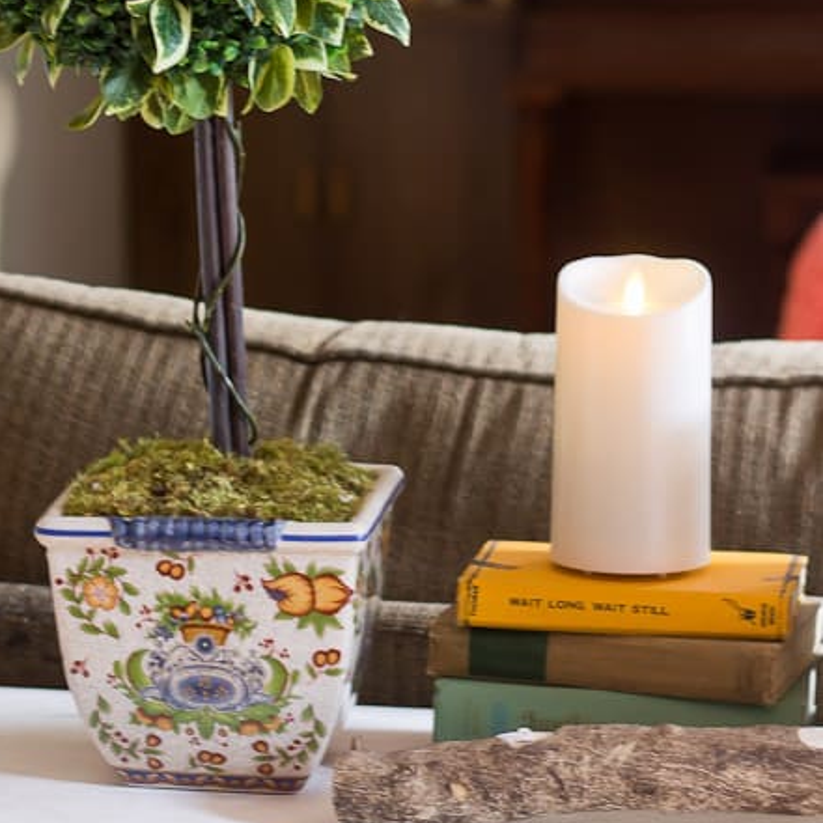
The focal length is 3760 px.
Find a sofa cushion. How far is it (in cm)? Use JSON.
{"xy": [114, 368], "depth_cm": 231.1}
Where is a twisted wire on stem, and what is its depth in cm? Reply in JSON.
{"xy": [223, 282], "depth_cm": 209.3}
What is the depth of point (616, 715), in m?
2.001
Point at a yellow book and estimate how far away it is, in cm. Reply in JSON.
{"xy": [633, 598], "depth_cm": 200.9}
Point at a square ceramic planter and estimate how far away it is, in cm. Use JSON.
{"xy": [215, 637], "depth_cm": 202.2}
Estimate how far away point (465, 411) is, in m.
2.281
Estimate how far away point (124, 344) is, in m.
2.328
